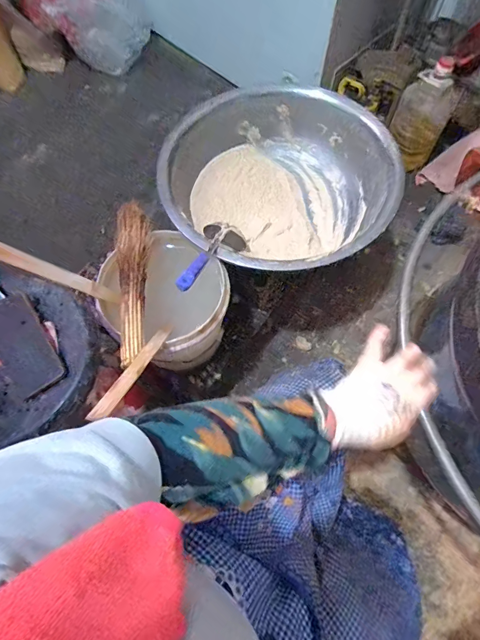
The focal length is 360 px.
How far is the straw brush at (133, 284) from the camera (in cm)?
69.2
